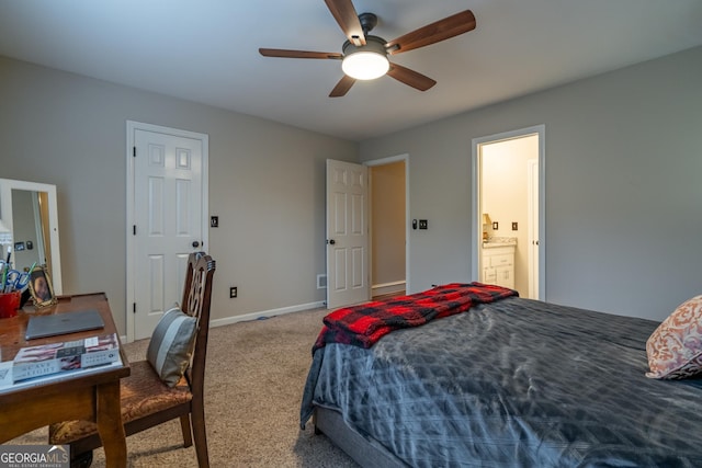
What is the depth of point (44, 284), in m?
1.501
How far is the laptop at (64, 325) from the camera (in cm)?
119.8
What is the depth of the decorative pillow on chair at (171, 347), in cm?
138.8
